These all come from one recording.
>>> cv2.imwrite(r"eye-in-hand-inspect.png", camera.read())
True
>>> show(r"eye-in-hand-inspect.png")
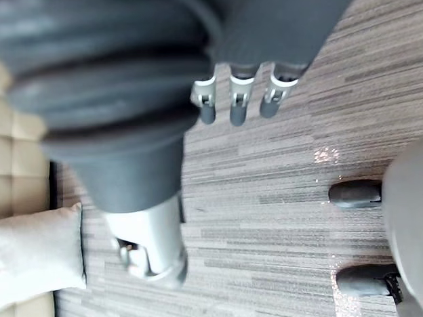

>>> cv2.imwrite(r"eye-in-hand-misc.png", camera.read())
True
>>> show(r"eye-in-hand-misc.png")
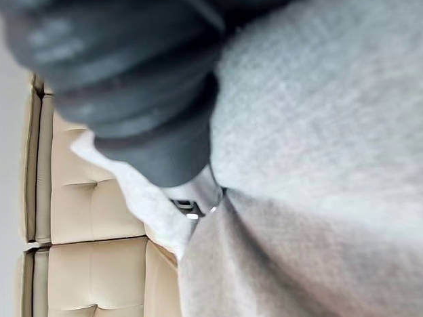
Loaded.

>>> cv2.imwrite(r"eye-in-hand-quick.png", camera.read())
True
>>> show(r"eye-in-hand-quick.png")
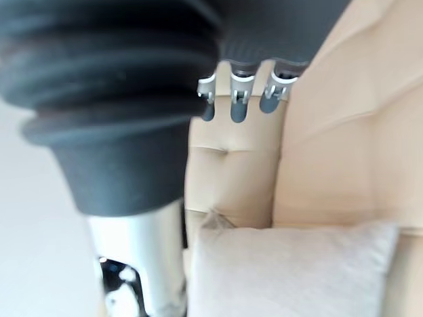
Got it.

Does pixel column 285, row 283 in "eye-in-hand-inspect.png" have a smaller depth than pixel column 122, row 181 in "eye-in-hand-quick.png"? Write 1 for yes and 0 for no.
0
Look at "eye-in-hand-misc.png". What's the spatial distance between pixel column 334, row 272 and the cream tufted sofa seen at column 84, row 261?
105.9 cm.
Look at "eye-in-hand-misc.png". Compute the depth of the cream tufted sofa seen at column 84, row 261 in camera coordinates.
85.2 cm.
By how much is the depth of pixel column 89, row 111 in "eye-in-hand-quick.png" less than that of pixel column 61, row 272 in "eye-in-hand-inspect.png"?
83.7 cm.
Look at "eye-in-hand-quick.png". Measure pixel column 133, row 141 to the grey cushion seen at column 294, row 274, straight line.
30.5 cm.
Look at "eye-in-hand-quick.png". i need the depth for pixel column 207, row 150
66.4 cm.
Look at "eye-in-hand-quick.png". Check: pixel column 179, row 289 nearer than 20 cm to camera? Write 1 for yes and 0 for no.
1
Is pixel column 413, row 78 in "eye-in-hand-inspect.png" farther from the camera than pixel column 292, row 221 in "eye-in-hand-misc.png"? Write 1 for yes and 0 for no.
1
